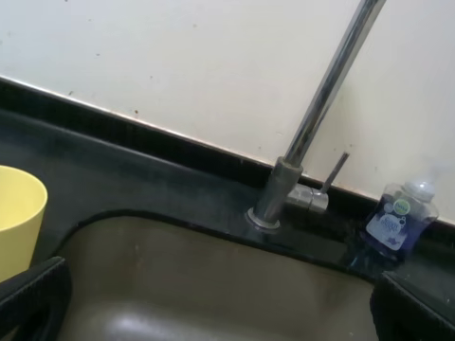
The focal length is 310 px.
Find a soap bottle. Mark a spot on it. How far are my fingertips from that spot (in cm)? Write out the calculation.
Where the fingertips would meet: pixel (222, 283), depth ≈ 9.7 cm
Soap bottle: pixel (405, 213), depth ≈ 43.7 cm
Forward = object depth - fingertip depth = 43.7 - 9.7 = 34.0 cm
Right of the fingertips ≈ 26.0 cm
Down from the fingertips ≈ 2.2 cm
Total distance = √(forward² + right² + down²) = √(34.0² + 26.0² + 2.2²) = 42.9 cm
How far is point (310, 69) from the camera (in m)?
0.439
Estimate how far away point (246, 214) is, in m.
0.433
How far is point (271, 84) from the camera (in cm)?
44.8
